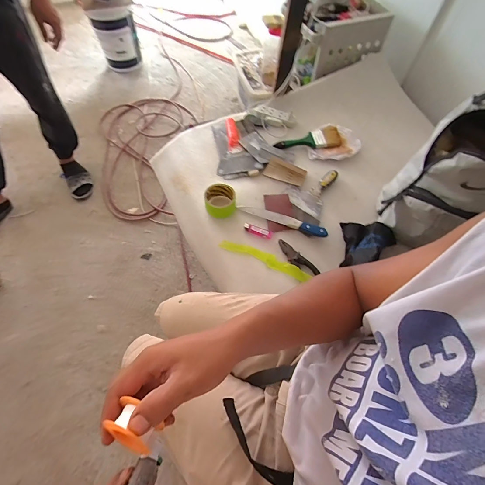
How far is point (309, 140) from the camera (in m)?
0.920
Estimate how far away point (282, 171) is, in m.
0.864
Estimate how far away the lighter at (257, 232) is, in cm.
77.3
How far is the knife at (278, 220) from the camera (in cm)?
78.0
